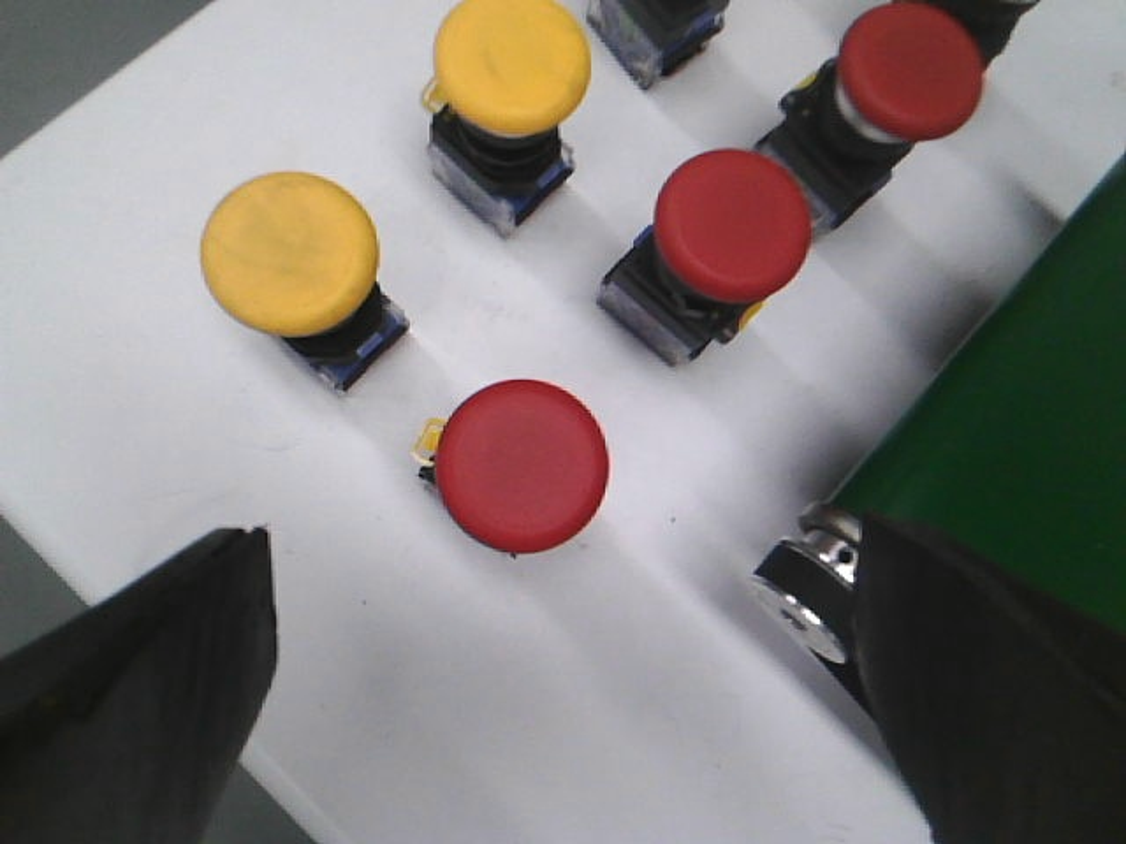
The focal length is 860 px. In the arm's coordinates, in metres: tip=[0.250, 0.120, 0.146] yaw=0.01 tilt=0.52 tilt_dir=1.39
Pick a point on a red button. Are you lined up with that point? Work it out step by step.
Red button: at (521, 461)
Spot straight below the gripper: (493, 570)
Offset right in the image ≈ 0.000 m
Offset up in the image ≈ 0.027 m
Image right, in the arm's axes = (cos(yaw), sin(yaw)) = (cos(0.01), sin(0.01)) = (1.000, 0.010)
Image up, in the arm's axes = (-sin(yaw), cos(yaw)) = (-0.010, 1.000)
Move = offset right × image right + offset up × image up = 0.000 × (1.000, 0.010) + 0.027 × (-0.010, 1.000) = (0.000, 0.027) m
New position = tip + move = (0.250, 0.120) + (0.000, 0.027) = (0.250, 0.147) m
Length of the move = √(0.000² + 0.027²) = 0.027 m
Lined up (within 0.02 m)? 0.027 ≥ 0.02, so no
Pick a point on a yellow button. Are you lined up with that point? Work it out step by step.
Yellow button: at (291, 245)
Spot straight below the gripper: (493, 570)
Offset right in the image ≈ -0.052 m
Offset up in the image ≈ 0.074 m
Image right, in the arm's axes = (cos(yaw), sin(yaw)) = (cos(0.01), sin(0.01)) = (1.000, 0.010)
Image up, in the arm's axes = (-sin(yaw), cos(yaw)) = (-0.010, 1.000)
Move = offset right × image right + offset up × image up = -0.052 × (1.000, 0.010) + 0.074 × (-0.010, 1.000) = (-0.053, 0.073) m
New position = tip + move = (0.250, 0.120) + (-0.053, 0.073) = (0.197, 0.193) m
Length of the move = √((-0.053)² + 0.073²) = 0.090 m
Lined up (within 0.02 m)? 0.090 ≥ 0.02, so no
